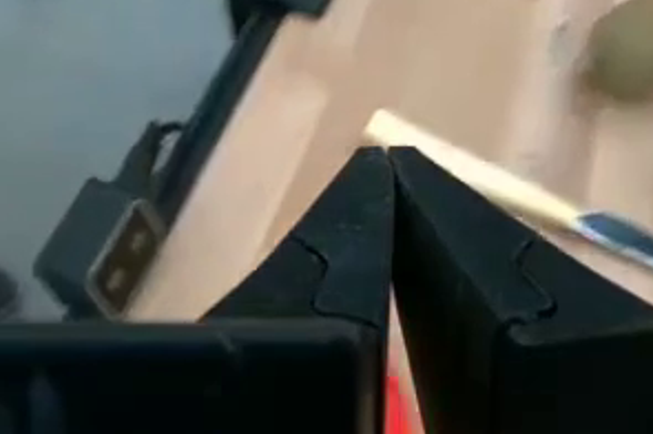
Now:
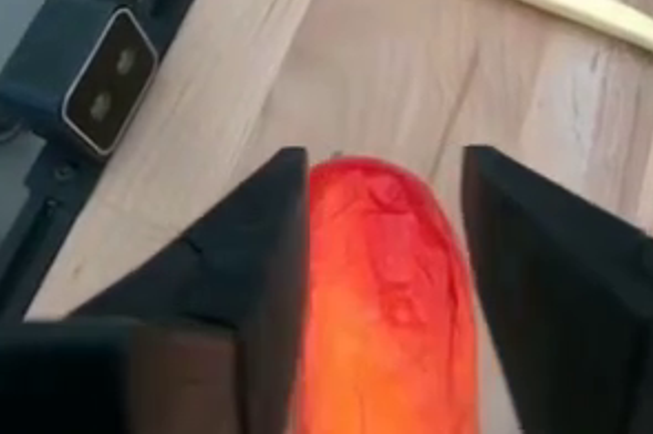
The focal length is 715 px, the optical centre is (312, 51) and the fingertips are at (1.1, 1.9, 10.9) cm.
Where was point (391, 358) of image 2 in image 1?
out of view
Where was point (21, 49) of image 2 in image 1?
[56, 234]
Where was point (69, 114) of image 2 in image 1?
[91, 286]
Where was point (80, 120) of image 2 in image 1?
[98, 292]
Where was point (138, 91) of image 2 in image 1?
[144, 267]
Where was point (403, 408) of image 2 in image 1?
out of view
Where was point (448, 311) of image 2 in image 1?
out of view
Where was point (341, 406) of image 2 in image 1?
out of view
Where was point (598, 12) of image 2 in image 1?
[519, 196]
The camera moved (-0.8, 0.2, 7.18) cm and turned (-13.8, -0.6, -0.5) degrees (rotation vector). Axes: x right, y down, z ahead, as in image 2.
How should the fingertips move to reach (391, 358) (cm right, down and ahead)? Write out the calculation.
Same point in image 1: out of view, so can't triangulate
Estimated depth ~ 18.6 cm
Right of the camera = (x - centre x) * depth / focal length = (391 - 312) * 18.6 / 715 = 2.1 cm
Down from the camera = (y - centre y) * depth / focal length = (358 - 51) * 18.6 / 715 = 8.0 cm
From the fingertips = (right, down, depth) - fingertips = (2.1, 8.0, 18.6) - (1.1, 1.9, 10.9) = (1.0, 6.1, 7.7) cm
Between the fingers? no
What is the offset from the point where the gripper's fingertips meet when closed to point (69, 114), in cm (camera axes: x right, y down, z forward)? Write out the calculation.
Same point in image 1: (91, 286)
Lens distortion: small
Corrected for the turn = (91, 286) rotated by (13.8, 0.6, 0.5) degrees = (108, 104)
Shift in x = 108 - 69 = 39 px
Pixels from centre = 108 - 312 = -204 px
Depth = (focal length * move right - pixels from centre * move ahead) / shift = (715 * (-0.8) - (-204) * 7.18) / 39 = (-572 - (-1464.72)) / 39 = 892.72 / 39 = 22.9 cm
Right of the camera = (x - centre x) * depth / focal length = (69 - 312) * 22.9 / 715 = -7.8 cm
Down from the camera = (y - centre y) * depth / focal length = (114 - 51) * 22.9 / 715 = 2.0 cm
From the fingertips = (right, down, depth) - fingertips = (-7.8, 2.0, 22.9) - (1.1, 1.9, 10.9) = (-8.9, 0.1, 12.0) cm
Between the fingers? no
